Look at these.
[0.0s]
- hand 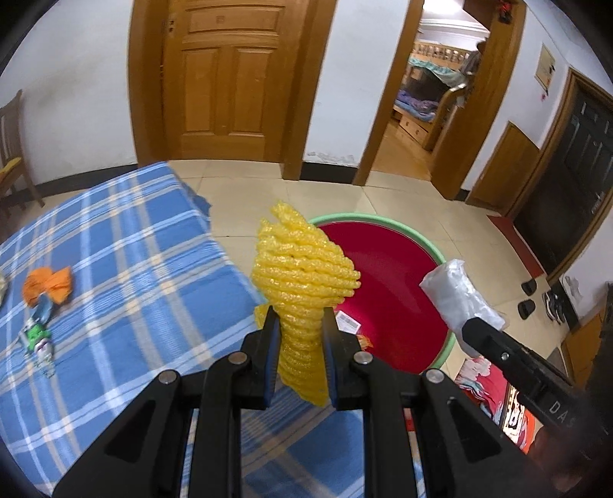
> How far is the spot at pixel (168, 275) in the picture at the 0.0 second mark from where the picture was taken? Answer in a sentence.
The range from the camera to the spot at pixel (168, 275) in the picture at the 0.0 second mark is 0.187 meters.
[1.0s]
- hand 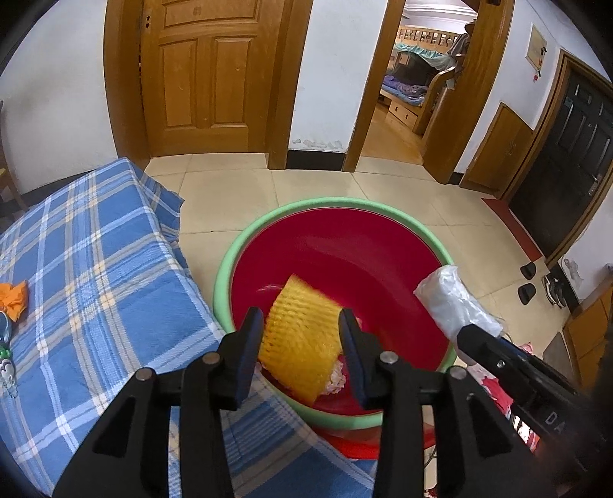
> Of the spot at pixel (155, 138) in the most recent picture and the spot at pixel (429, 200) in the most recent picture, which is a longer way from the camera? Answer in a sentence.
Of the spot at pixel (155, 138) in the most recent picture and the spot at pixel (429, 200) in the most recent picture, the camera is farther from the spot at pixel (429, 200) in the most recent picture.
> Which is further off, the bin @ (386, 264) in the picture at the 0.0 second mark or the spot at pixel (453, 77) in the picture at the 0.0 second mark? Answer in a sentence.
Between the bin @ (386, 264) in the picture at the 0.0 second mark and the spot at pixel (453, 77) in the picture at the 0.0 second mark, the object deeper in the scene is the spot at pixel (453, 77) in the picture at the 0.0 second mark.
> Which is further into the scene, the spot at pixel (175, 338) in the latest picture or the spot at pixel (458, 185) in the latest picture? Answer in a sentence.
Ranking the spot at pixel (175, 338) in the latest picture and the spot at pixel (458, 185) in the latest picture by depth, the farther comes out as the spot at pixel (458, 185) in the latest picture.
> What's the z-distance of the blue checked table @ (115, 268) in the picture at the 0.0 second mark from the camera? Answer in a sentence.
The blue checked table @ (115, 268) in the picture at the 0.0 second mark has a depth from the camera of 0.176 meters.
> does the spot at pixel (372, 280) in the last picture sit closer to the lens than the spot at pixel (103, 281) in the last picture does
No
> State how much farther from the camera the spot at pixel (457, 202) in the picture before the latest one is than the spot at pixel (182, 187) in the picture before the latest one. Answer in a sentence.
The extra depth of the spot at pixel (457, 202) in the picture before the latest one over the spot at pixel (182, 187) in the picture before the latest one is 1.388 meters.
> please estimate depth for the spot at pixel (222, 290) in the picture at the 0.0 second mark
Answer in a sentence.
Along the camera's viewing axis, the spot at pixel (222, 290) in the picture at the 0.0 second mark is 0.189 meters out.
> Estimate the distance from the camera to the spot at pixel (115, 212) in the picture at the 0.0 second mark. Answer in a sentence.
The spot at pixel (115, 212) in the picture at the 0.0 second mark appears at a camera distance of 0.225 meters.
